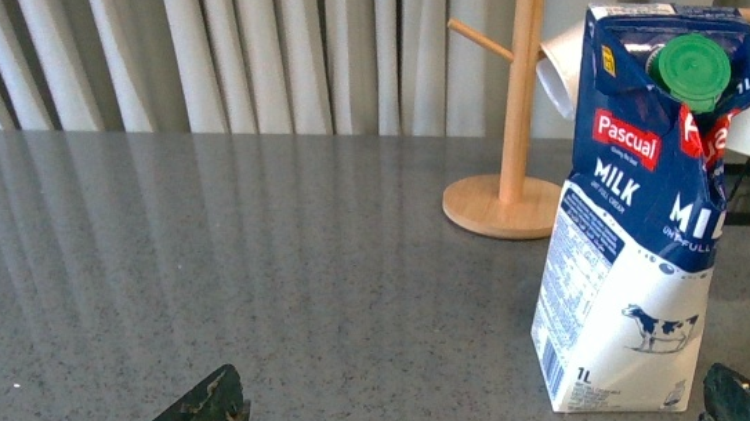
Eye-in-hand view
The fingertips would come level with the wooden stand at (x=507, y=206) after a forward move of 38 centimetres.
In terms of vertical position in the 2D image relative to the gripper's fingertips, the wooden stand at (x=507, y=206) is further up.
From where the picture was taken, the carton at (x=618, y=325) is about 26 centimetres away.
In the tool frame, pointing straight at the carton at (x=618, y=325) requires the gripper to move down.
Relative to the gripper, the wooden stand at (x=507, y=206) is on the right.
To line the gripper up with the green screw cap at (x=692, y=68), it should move 10 centimetres to the right and 2 centimetres up.
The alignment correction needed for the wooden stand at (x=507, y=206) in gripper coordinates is 8 centimetres to the right and 14 centimetres down.
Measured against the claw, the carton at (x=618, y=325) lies right.
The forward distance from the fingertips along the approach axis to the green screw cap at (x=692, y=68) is 15 centimetres.
